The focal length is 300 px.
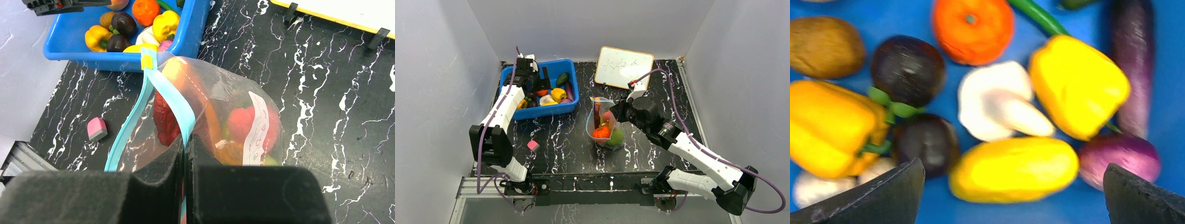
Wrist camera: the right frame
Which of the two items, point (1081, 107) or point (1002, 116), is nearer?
point (1081, 107)

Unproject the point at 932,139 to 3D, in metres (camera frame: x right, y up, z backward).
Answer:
(-0.045, -0.023, -0.260)

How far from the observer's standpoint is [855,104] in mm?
254

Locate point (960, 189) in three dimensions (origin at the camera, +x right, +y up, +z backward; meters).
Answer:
(-0.023, -0.069, -0.272)

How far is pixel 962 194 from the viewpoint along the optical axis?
0.274 meters

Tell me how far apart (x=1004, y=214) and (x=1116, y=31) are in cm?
19.7

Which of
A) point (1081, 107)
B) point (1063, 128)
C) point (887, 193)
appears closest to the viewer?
point (887, 193)

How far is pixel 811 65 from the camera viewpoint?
266 millimetres

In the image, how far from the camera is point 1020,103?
274mm

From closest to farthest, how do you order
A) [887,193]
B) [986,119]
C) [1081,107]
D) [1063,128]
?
1. [887,193]
2. [1081,107]
3. [1063,128]
4. [986,119]

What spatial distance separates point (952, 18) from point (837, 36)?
9.7 cm

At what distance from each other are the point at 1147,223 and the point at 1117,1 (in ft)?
0.800

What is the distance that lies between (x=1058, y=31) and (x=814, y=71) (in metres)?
0.218

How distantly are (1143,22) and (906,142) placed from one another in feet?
0.767

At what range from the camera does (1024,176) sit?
0.255 m

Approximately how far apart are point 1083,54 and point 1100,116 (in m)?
0.055

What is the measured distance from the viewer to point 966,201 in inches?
11.18

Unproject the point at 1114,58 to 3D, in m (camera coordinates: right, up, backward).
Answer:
(0.120, 0.051, -0.280)

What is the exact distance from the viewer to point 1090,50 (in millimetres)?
257

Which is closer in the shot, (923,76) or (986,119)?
(923,76)

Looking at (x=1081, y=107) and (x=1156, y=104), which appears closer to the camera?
(x=1081, y=107)

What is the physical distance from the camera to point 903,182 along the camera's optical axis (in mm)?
127

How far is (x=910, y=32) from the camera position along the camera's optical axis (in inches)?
11.93
